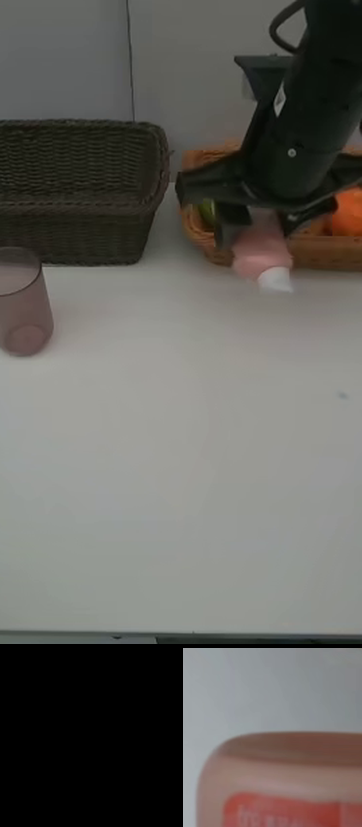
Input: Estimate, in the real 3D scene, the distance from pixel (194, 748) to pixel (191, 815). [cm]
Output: The 3D distance between pixel (194, 748) and pixel (191, 815) comes to 3.4 cm.
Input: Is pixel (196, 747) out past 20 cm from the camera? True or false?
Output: True
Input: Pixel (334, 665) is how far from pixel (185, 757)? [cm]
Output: The Euclidean distance from pixel (185, 757) to pixel (334, 665) measures 8.9 cm.
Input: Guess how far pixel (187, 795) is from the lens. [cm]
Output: The distance from the camera to pixel (187, 795) comes out to 26.9 cm.
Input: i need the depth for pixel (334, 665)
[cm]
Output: Along the camera's viewing axis, pixel (334, 665) is 25.8 cm out.
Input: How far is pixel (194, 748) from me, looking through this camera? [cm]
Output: Pixel (194, 748) lies at roughly 26.8 cm from the camera.
